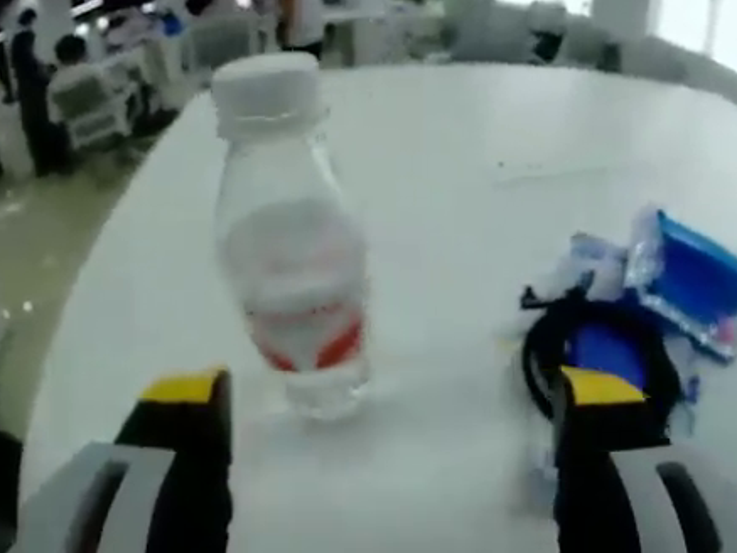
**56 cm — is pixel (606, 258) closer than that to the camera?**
yes

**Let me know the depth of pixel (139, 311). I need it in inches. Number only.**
10

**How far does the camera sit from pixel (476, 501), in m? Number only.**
0.15

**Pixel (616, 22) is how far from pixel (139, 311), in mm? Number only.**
3331

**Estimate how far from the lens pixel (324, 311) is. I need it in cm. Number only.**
12

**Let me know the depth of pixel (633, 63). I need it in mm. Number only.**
938

